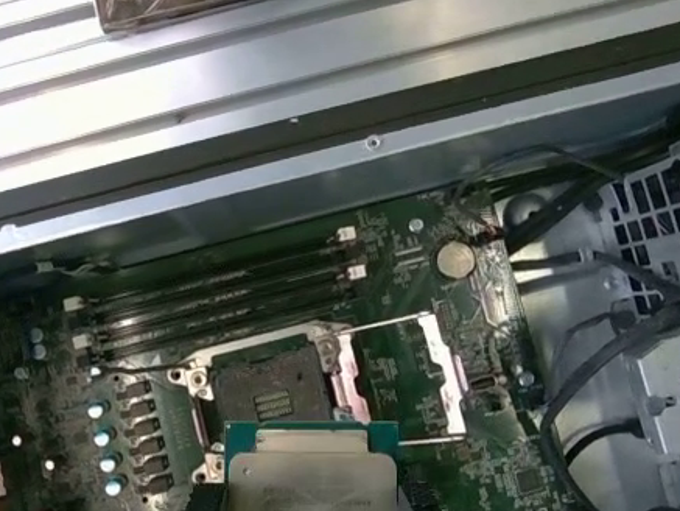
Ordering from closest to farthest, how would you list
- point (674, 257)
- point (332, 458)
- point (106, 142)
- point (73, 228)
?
1. point (332, 458)
2. point (73, 228)
3. point (674, 257)
4. point (106, 142)

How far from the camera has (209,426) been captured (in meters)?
0.319

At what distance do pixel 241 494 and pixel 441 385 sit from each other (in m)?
0.197

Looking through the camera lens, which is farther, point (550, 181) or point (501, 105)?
point (550, 181)

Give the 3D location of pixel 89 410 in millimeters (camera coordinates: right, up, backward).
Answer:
(-131, -81, -309)

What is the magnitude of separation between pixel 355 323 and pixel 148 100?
0.180 meters

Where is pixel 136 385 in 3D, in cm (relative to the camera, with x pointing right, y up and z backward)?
(-10.7, -6.9, -31.5)

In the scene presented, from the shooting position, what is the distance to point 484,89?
19.5cm

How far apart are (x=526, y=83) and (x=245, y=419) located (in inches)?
8.44

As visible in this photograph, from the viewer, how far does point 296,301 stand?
0.331 m

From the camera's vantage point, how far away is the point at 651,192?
0.318 metres

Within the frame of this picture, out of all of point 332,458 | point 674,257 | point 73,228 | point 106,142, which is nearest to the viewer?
point 332,458

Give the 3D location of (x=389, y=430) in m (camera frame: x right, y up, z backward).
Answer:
(0.013, -0.047, -0.167)

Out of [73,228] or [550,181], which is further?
[550,181]

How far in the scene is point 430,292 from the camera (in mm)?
339

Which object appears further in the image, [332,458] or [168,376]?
[168,376]

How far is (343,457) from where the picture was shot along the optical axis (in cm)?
15.6

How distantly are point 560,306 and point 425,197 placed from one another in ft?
0.324

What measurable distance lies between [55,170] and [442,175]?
223mm

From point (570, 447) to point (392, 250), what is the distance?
0.479 feet

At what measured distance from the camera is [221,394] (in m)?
0.320

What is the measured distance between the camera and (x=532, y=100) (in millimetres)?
197

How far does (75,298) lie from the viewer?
0.305m
